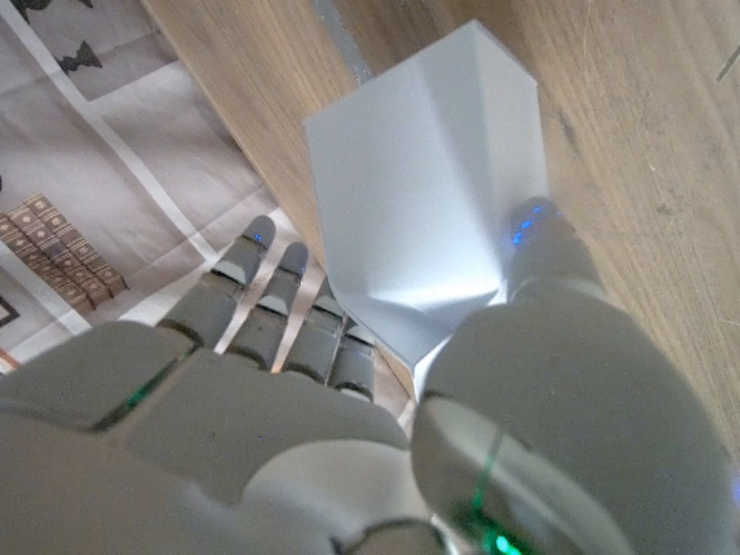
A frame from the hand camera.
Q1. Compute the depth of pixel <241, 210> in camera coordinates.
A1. 47.6 centimetres

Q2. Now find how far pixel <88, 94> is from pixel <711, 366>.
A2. 64.6 centimetres

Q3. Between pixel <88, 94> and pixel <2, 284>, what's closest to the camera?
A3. pixel <2, 284>

